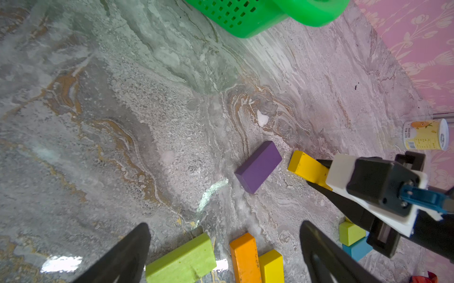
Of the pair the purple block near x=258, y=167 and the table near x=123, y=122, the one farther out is the purple block.
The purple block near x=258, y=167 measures 32mm across.
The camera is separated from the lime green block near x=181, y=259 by 144mm.
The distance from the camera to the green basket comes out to 154mm.
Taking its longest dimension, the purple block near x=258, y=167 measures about 63mm.
